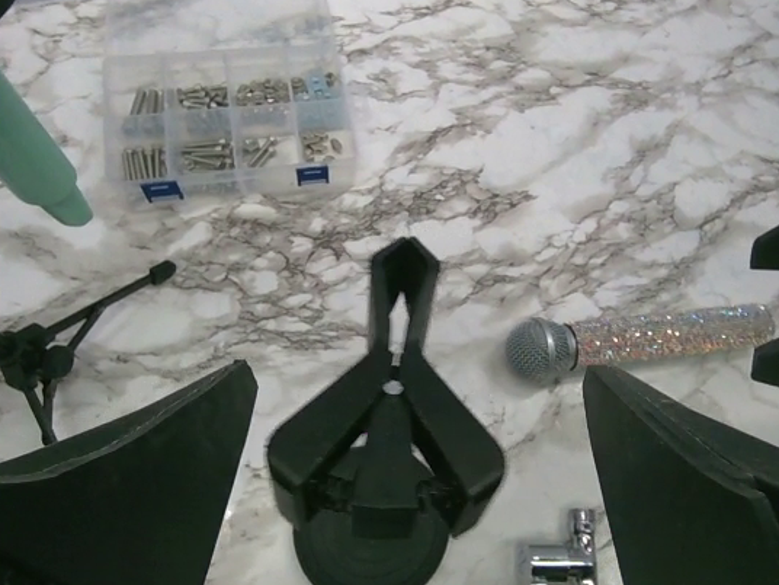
In a left-to-right scan of the image, is the microphone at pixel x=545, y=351 met after or before the midpoint?
Answer: after
For 'the gripper does not have the microphone on its ___ side' to be inaccurate in the camera view, which word goes in the blank, right or left?
Answer: right
